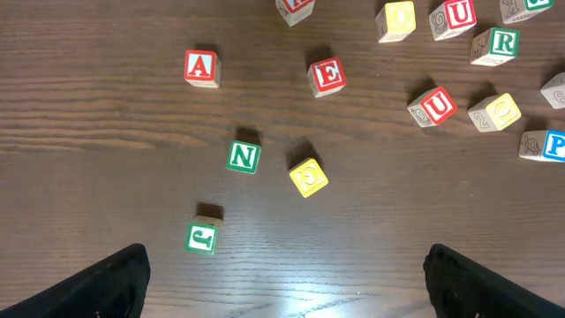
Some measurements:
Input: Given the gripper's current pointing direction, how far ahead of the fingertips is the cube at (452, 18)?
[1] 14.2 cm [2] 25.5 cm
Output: [2]
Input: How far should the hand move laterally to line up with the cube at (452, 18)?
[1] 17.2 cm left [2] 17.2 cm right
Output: [2]
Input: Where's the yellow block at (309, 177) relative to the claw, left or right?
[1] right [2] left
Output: [1]
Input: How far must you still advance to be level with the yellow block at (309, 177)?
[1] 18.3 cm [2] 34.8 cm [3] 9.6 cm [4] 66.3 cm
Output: [1]
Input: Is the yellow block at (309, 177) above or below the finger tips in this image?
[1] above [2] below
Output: [1]
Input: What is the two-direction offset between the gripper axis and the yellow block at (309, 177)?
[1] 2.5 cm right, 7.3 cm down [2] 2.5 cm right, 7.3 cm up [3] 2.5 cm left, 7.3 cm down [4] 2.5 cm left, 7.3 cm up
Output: [1]
